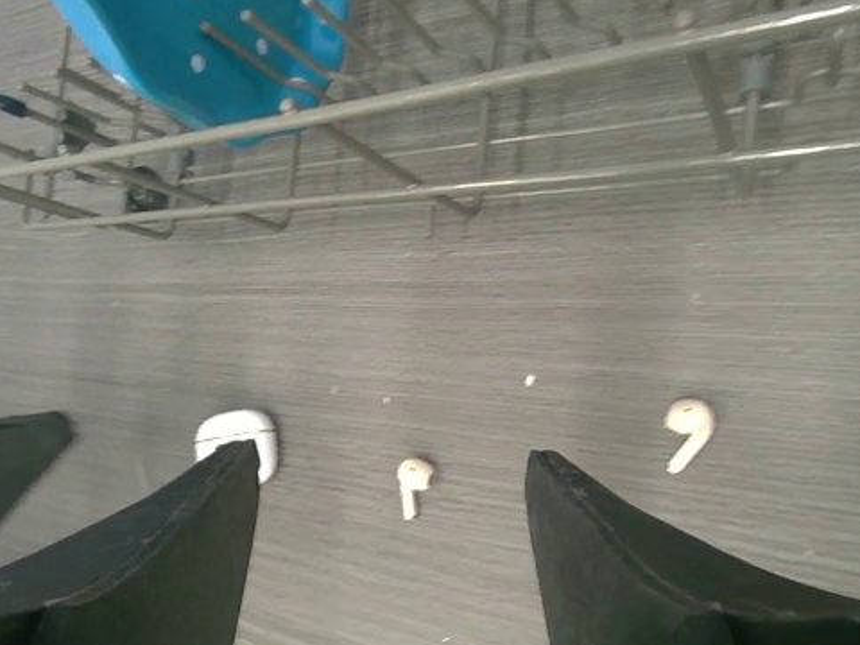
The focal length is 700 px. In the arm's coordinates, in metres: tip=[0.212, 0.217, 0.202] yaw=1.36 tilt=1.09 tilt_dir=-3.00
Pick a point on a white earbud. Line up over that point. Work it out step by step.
White earbud: pixel (692, 420)
Where the gripper would land: (627, 466)
Gap right in the image ≈ 0.029 m
Gap up in the image ≈ 0.019 m
Image right, in the arm's axes = (cos(yaw), sin(yaw)) = (cos(1.36), sin(1.36)) = (0.209, 0.978)
Image up, in the arm's axes = (-sin(yaw), cos(yaw)) = (-0.978, 0.209)
Move = gap right × image right + gap up × image up = 0.029 × (0.209, 0.978) + 0.019 × (-0.978, 0.209) = (-0.013, 0.032) m
New position = tip + move = (0.212, 0.217) + (-0.013, 0.032) = (0.199, 0.249) m
Length of the move = √((-0.013)² + 0.032²) = 0.035 m
Lined up before the move (within 0.02 m)? 0.035 ≥ 0.02, so no
